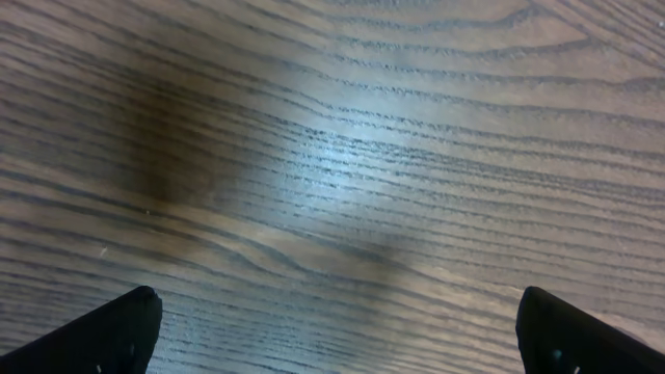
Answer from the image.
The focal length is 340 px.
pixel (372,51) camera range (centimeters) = 13.2
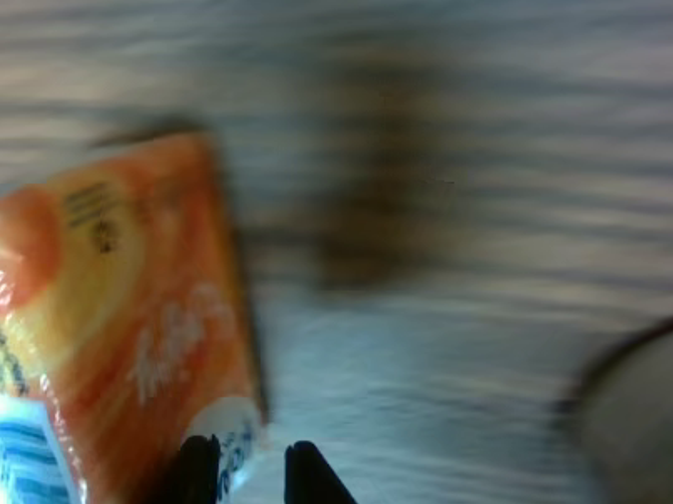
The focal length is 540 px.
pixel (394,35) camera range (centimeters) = 10.2
